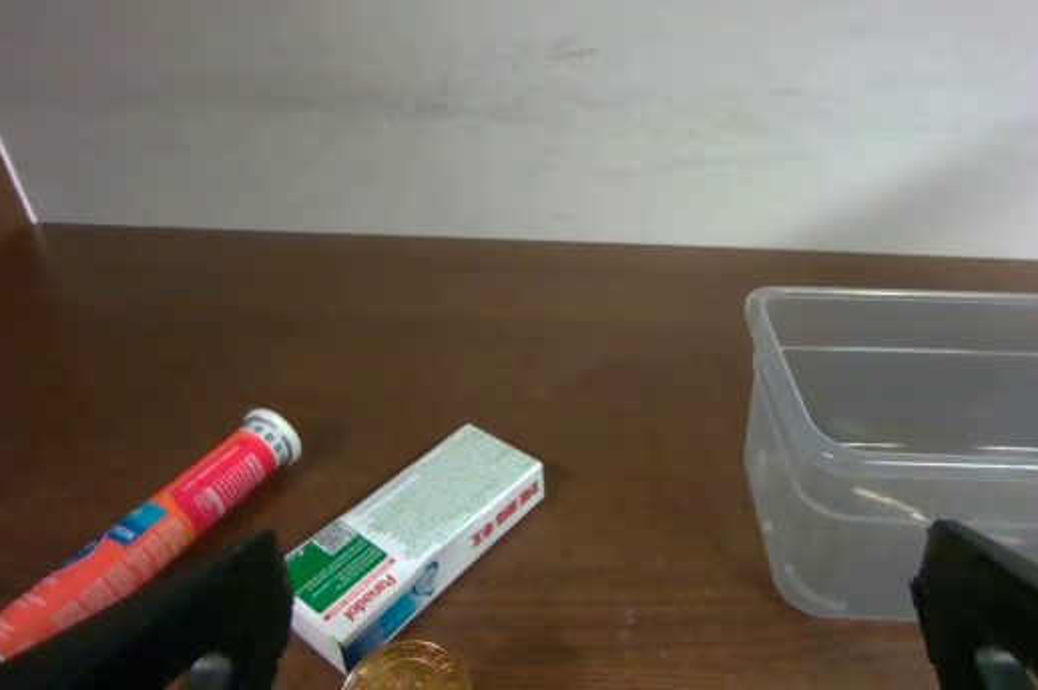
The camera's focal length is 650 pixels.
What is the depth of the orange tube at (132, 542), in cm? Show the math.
Physical size ~ 2.6 cm
Edges: (118, 524), (156, 572)
Apparent size = sqrt((156 - 118)**2 + (572 - 524)**2) = 61 px
Depth = focal length * physical size / apparent size = 650 * 2.6 / 61 = 27.7 cm
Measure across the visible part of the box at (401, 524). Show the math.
Physical size ~ 5.4 cm
Edges: (376, 491), (447, 586)
Apparent size = sqrt((447 - 376)**2 + (586 - 491)**2) = 119 px
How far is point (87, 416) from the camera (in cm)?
38.7
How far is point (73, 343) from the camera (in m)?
0.456
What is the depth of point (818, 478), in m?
0.235
